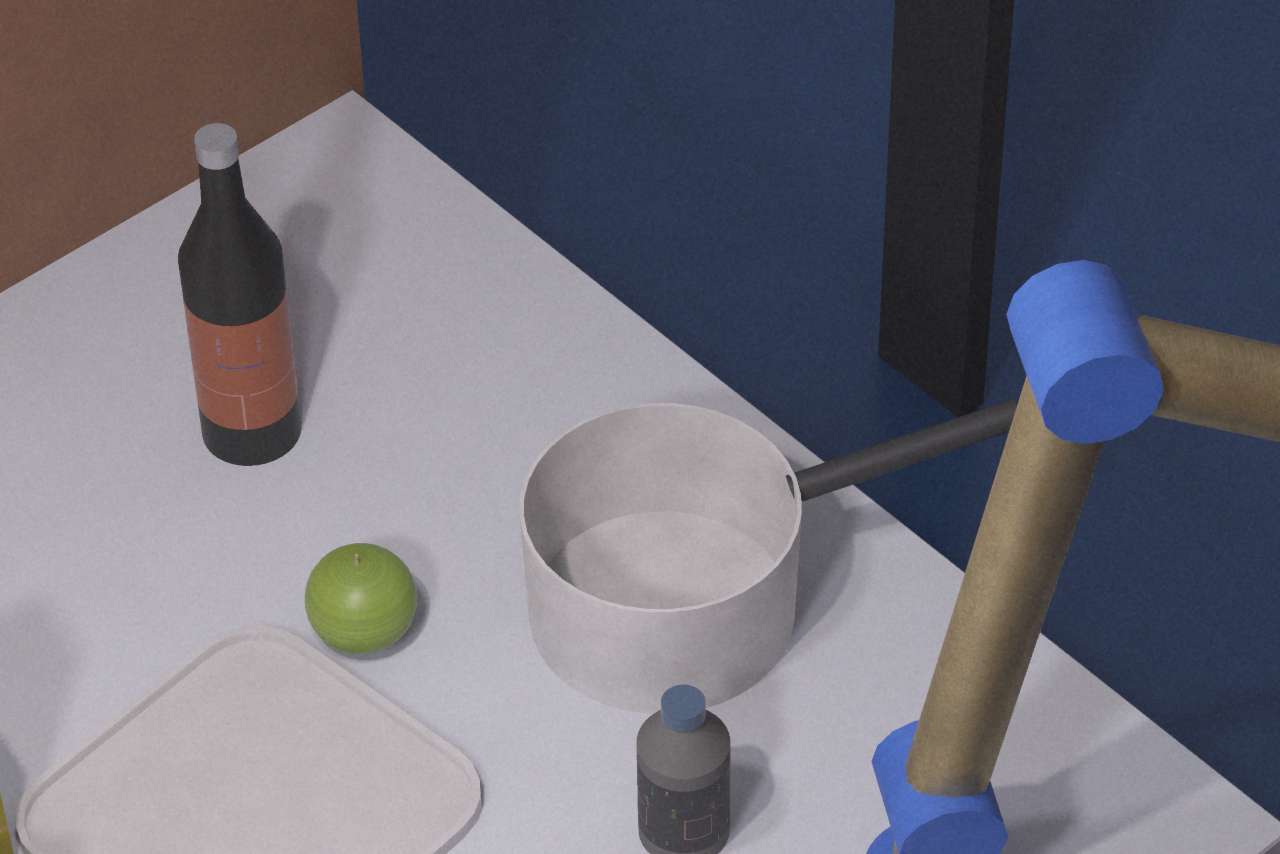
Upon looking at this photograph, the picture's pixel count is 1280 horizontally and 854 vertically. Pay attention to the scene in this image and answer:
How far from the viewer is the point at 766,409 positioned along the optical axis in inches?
163.66

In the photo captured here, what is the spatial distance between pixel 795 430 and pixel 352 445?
1.271m

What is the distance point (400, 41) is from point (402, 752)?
1988mm

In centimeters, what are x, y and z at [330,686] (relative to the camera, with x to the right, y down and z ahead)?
(-22.2, 18.6, 275.9)

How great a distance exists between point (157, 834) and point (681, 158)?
189.8cm

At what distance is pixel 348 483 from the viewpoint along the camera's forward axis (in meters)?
2.898

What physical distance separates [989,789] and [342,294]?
771 mm

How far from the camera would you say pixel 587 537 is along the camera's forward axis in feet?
9.358

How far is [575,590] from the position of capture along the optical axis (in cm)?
267.0

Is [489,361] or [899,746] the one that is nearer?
[899,746]

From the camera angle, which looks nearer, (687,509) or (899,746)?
(899,746)

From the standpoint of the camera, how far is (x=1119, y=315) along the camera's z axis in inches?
87.90

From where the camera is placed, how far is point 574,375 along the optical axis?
9.752ft

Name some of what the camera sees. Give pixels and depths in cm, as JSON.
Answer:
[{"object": "pot", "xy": [681, 545], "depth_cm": 284.6}, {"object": "tray", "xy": [254, 765], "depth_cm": 271.0}]

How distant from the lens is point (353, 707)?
2745 millimetres

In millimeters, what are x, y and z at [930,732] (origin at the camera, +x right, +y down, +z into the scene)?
(187, 197, 2476)

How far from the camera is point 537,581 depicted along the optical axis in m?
2.712

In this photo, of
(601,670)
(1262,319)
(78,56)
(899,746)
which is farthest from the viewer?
(1262,319)
